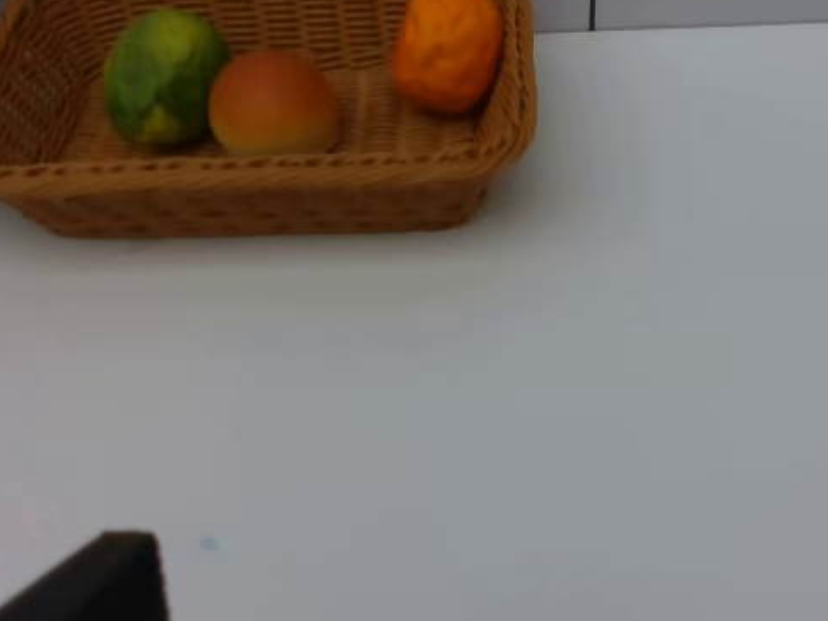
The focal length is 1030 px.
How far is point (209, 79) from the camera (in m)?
0.56
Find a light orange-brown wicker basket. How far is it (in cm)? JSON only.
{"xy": [406, 168], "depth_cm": 48.2}
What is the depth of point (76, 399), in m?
0.48
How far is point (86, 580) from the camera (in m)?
0.10
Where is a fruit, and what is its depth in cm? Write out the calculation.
Pixel: (452, 29)
Opposite edges: (400, 30), (498, 56)
Apparent size = √((498 - 400)² + (56 - 30)²) = 101 px
True size ≈ 5.4 cm
Depth = focal length · true size / apparent size = 1030 · 5.4 / 101 = 55.1 cm
